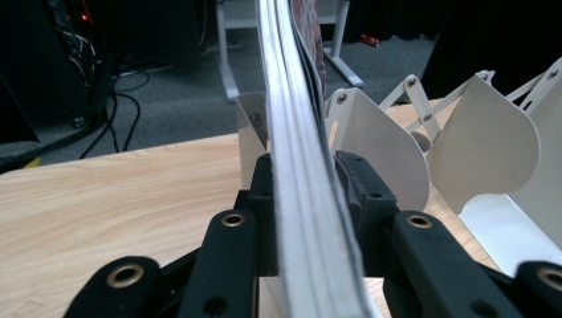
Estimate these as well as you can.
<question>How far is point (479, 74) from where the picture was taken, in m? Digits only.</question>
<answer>0.27</answer>
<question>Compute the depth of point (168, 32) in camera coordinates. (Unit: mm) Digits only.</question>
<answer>1470</answer>
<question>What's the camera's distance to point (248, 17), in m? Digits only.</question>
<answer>1.58</answer>
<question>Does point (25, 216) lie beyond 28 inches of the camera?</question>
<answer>no</answer>
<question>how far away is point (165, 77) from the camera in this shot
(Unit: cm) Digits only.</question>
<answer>167</answer>
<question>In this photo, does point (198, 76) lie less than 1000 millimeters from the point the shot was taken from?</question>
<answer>no</answer>
